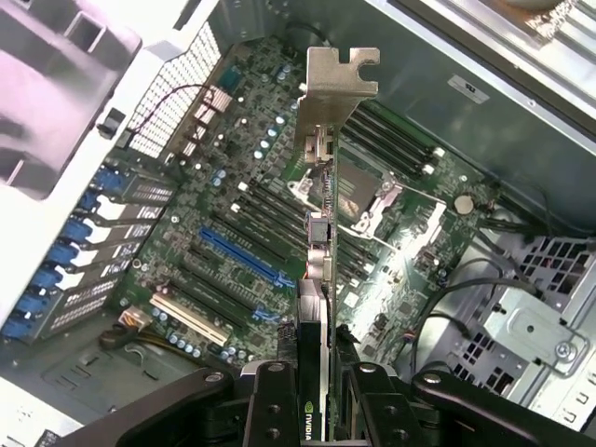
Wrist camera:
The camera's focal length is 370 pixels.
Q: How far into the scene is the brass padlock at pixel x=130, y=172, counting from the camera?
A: no brass padlock in view
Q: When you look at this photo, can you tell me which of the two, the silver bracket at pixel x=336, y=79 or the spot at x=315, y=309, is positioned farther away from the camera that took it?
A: the spot at x=315, y=309
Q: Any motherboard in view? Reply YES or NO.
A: YES
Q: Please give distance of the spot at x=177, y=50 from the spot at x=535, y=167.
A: 0.293 meters
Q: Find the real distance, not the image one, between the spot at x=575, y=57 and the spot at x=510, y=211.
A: 0.190 meters
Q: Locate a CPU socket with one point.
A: x=369, y=191
